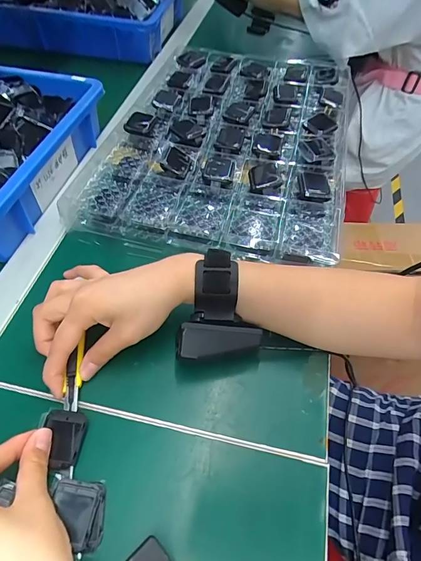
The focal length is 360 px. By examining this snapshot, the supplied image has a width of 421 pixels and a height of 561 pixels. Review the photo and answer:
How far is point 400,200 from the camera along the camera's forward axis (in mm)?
1554

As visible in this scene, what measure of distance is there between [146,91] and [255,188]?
284 mm

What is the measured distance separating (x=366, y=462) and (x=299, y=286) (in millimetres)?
274

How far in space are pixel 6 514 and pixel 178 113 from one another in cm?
49.3

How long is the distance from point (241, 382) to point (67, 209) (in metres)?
0.260

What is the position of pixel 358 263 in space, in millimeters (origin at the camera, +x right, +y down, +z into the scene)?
(329, -37, 803)

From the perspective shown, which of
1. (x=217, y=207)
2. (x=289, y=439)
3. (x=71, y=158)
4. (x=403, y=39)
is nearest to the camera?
(x=289, y=439)

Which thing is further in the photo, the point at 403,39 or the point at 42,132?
the point at 403,39

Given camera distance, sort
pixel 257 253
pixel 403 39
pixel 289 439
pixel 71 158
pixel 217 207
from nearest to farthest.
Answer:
1. pixel 289 439
2. pixel 257 253
3. pixel 217 207
4. pixel 71 158
5. pixel 403 39

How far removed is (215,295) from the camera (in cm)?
28.9

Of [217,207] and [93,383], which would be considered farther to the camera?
[217,207]

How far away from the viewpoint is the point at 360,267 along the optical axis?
807 millimetres

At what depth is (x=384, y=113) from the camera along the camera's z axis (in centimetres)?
79.0

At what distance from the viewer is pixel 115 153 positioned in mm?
475

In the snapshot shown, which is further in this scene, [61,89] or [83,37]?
[83,37]

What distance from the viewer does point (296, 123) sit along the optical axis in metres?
0.530

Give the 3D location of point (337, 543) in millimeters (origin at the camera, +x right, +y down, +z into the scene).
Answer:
(157, 324, 444)

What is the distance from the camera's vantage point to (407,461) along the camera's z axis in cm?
40.9

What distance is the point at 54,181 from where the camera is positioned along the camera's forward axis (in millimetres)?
443

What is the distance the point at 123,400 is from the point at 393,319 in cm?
23.5

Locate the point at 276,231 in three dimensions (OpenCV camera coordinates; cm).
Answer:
(7.2, -5.4, 39.4)

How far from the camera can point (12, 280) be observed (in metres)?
0.375

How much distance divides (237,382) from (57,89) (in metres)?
0.474
